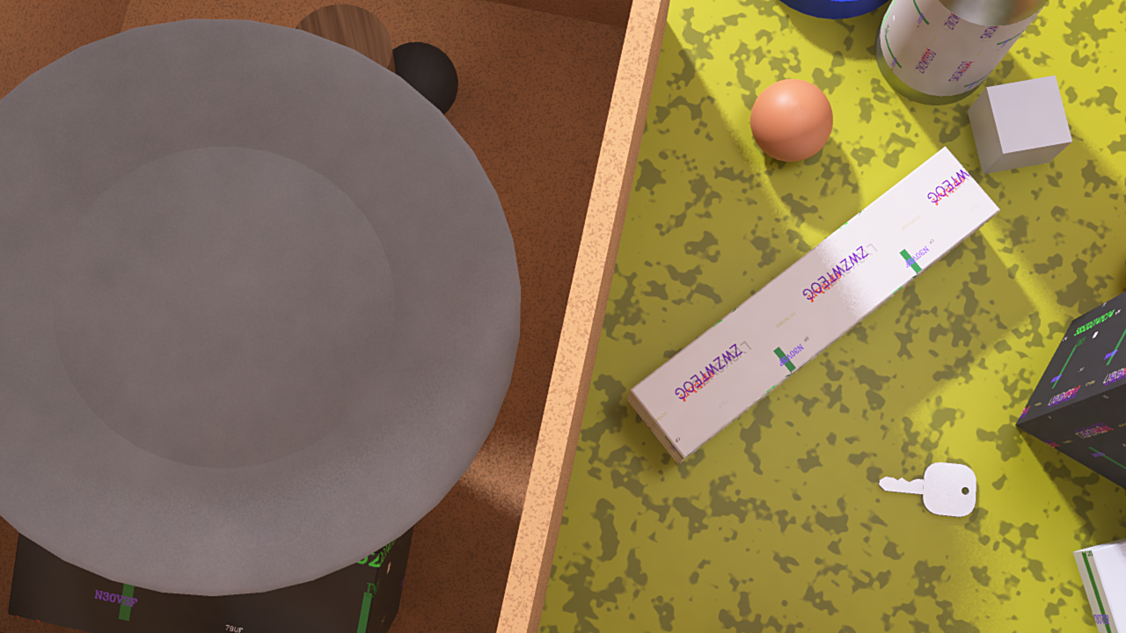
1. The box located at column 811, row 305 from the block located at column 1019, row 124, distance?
0.145m
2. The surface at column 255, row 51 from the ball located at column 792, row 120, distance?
0.308m
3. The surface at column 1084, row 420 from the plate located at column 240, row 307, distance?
0.387m
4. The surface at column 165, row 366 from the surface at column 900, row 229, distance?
0.367m
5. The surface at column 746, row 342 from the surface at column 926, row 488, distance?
0.122m
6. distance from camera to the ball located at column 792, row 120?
0.718m
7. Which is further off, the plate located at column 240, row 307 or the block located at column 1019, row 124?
the block
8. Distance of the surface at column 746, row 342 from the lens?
0.699m
